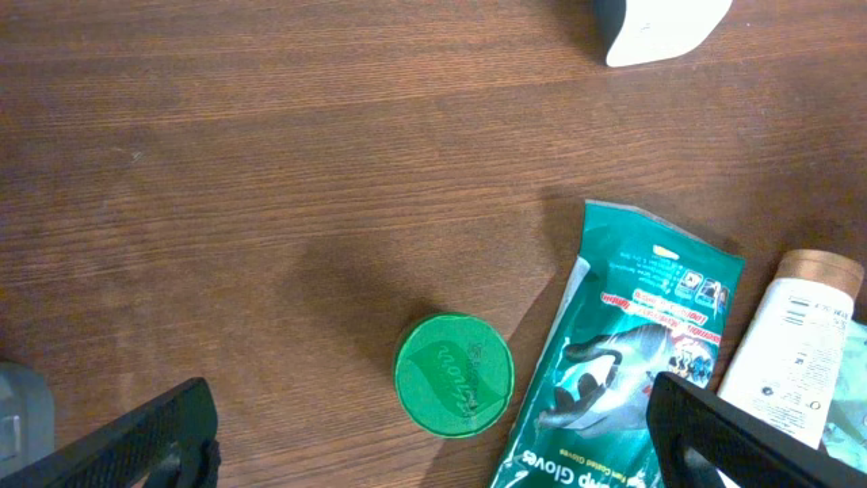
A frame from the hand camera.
gripper opening for the green-lidded jar (centimeters) ... 6.6
